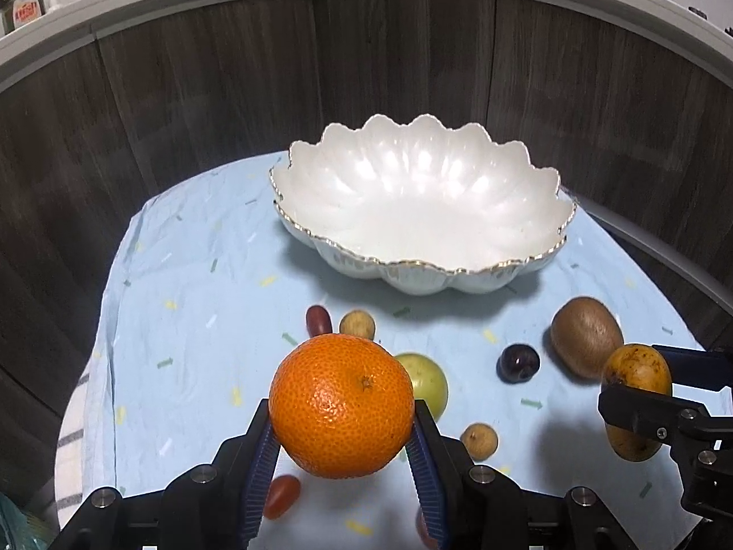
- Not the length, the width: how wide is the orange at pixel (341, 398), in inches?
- Around 1.7 in across.
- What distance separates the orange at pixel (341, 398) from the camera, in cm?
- Roughly 9.1 cm from the viewpoint.
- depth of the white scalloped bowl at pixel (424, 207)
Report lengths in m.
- It's about 0.356 m away.
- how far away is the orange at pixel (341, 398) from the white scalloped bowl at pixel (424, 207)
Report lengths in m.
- About 0.313 m apart.
